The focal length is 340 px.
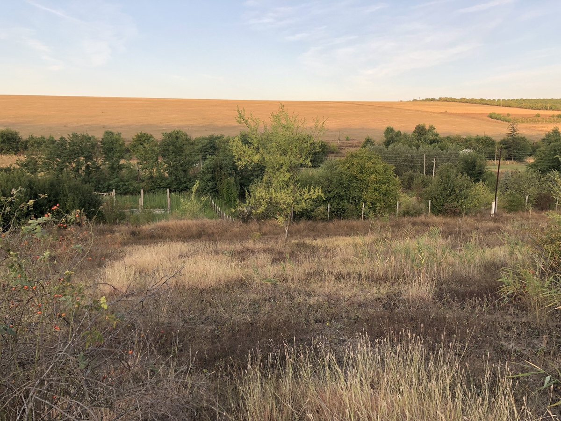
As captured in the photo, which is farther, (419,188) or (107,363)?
(419,188)

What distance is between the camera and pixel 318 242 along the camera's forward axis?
12656 millimetres

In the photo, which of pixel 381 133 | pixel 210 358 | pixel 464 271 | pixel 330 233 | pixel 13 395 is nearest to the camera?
pixel 13 395

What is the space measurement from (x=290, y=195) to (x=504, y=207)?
71.4 ft

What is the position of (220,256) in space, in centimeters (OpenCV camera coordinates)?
(-158, 121, 898)

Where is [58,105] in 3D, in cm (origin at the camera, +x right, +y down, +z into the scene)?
(-4107, -1930, 6238)

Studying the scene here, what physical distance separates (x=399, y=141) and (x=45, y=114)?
56.7m

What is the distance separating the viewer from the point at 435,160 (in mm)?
41469

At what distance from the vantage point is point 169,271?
6.99 meters

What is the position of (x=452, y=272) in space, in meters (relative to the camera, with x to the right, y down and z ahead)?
(3.30, 1.19, 6.47)

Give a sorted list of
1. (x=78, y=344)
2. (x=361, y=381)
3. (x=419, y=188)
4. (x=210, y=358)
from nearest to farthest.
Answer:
(x=78, y=344)
(x=361, y=381)
(x=210, y=358)
(x=419, y=188)

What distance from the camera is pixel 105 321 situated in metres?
3.56

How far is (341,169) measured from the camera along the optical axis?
22.0m

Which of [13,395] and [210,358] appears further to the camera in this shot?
[210,358]

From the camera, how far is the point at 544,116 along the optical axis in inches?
2594

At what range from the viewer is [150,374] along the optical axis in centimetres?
323

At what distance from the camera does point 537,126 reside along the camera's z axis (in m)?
59.5

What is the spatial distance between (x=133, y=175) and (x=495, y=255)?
1063 inches

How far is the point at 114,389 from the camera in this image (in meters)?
2.18

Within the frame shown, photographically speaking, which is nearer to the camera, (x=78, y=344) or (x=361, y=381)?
(x=78, y=344)

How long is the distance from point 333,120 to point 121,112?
127 ft

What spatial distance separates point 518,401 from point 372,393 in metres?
1.34

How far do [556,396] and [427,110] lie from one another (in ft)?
272
